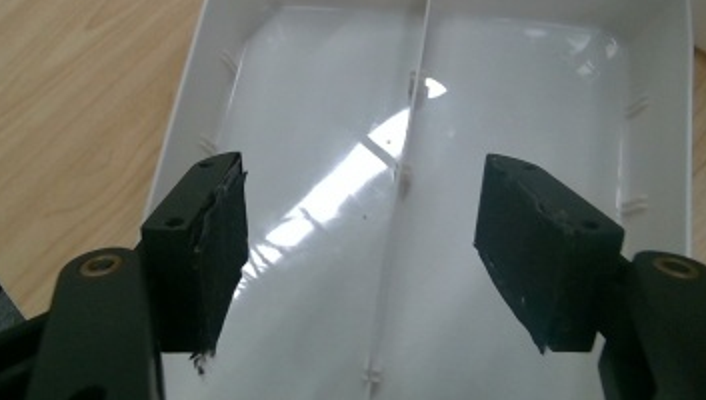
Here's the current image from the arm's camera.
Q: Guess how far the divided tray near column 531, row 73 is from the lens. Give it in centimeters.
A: I'd say 17.7 centimeters.
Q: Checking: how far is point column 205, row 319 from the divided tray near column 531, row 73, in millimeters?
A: approx 158 millimeters
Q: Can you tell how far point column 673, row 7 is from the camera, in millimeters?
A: Around 158 millimeters.
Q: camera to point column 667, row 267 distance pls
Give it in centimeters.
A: Close to 7.3 centimeters.
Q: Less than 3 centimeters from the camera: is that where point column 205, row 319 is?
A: Nope
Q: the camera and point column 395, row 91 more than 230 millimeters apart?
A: Nope
